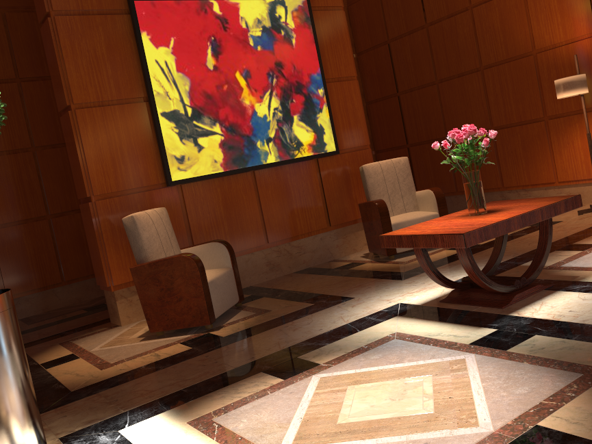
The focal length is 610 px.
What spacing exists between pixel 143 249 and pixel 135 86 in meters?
1.64

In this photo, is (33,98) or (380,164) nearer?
(380,164)

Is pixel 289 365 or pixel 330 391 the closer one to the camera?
pixel 330 391

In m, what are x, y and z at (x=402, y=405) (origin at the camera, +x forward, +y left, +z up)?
(2.57, -0.45, -0.77)

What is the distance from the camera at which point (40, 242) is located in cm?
709

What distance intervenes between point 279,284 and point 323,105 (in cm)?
205

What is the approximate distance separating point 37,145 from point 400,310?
197 inches

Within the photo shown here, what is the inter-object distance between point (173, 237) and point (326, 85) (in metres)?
2.61

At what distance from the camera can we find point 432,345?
3.22 metres

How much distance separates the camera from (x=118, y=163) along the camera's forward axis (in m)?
5.40

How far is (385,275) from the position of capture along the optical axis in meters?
5.28

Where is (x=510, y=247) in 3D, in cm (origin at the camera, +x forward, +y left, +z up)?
(538, -192, -23)

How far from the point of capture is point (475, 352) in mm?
2993

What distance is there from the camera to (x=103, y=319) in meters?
5.91

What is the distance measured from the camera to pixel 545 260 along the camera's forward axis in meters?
3.93

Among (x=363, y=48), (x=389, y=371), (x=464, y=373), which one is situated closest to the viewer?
(x=464, y=373)

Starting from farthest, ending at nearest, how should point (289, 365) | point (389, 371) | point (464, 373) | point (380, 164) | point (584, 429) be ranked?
point (380, 164) > point (289, 365) > point (389, 371) > point (464, 373) > point (584, 429)

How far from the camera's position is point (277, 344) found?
386 cm

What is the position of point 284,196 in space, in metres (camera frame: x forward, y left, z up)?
(6.31, 0.12, 0.26)

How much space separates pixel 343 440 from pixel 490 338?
116 centimetres

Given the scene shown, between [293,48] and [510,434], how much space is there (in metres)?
5.00

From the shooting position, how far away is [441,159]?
28.4 ft
